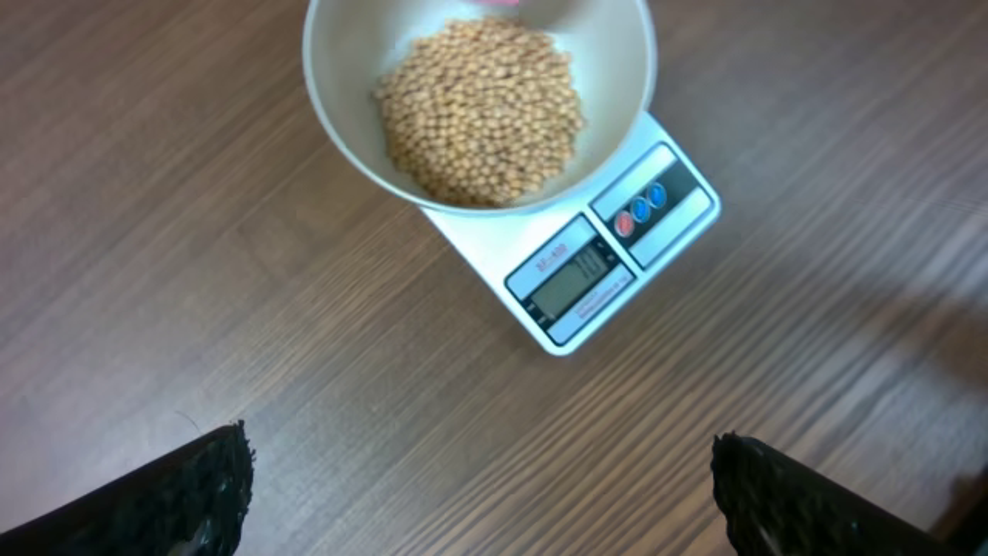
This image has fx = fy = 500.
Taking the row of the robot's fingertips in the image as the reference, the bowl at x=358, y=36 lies above it.
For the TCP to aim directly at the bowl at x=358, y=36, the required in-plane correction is 8cm left and 7cm up.
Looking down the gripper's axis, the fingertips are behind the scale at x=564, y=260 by 21cm.
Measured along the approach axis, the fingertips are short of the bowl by 24cm.
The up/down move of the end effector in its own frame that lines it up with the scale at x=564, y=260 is 5cm down.
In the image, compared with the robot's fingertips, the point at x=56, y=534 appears lower.
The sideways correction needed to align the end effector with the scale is 4cm right.
